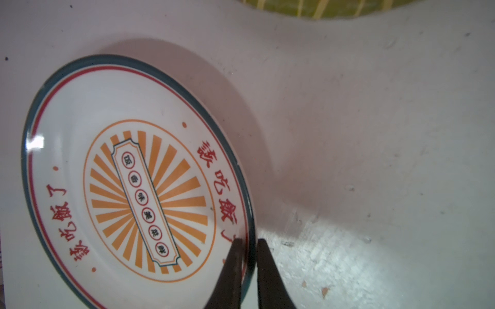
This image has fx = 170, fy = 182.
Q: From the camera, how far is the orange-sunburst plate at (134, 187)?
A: About 12.0 cm
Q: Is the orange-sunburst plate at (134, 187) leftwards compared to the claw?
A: Yes
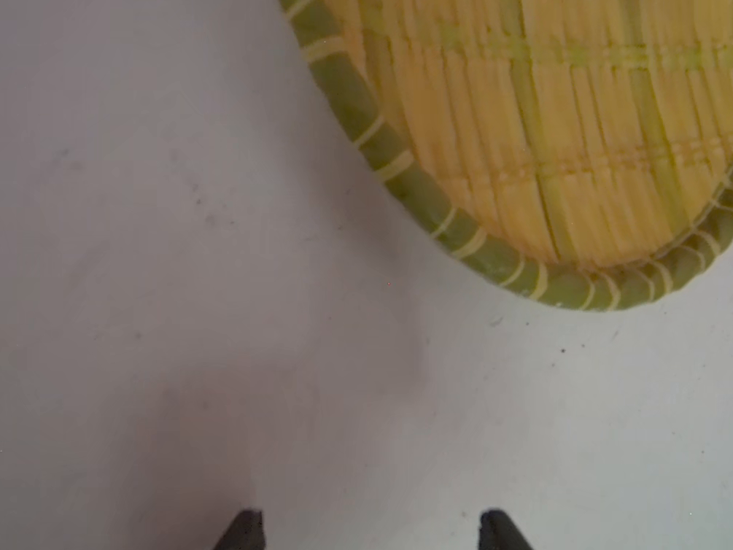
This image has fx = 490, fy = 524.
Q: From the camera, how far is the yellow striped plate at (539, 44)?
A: About 12.5 cm
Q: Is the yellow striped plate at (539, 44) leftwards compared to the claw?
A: No
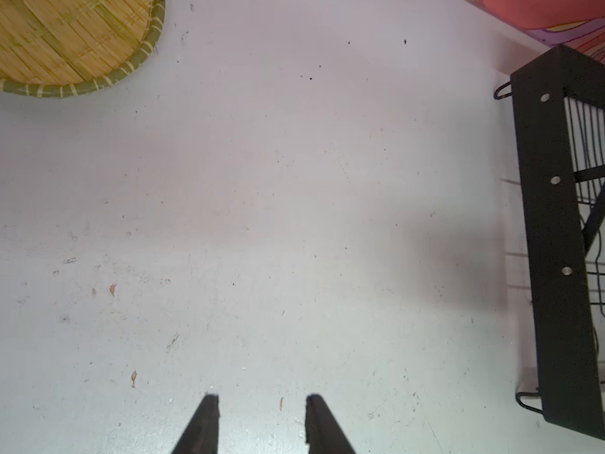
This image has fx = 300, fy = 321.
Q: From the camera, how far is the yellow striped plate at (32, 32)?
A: About 21.8 cm
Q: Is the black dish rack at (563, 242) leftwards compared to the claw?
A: No
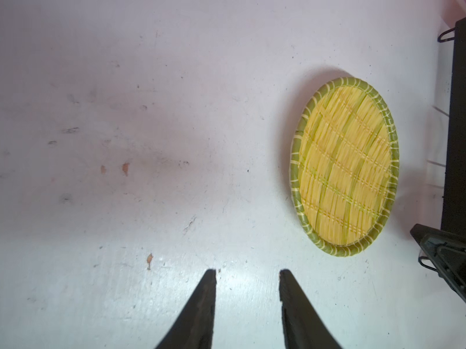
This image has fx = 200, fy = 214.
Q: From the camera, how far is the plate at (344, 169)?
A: About 22.4 cm
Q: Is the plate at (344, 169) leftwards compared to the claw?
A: No
